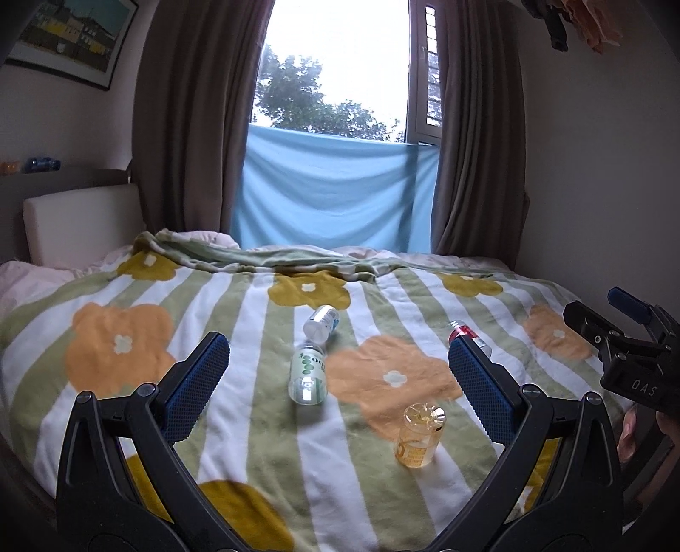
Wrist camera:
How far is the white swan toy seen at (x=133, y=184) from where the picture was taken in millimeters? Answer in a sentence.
I can't tell, because I don't see any white swan toy.
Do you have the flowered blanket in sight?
Yes
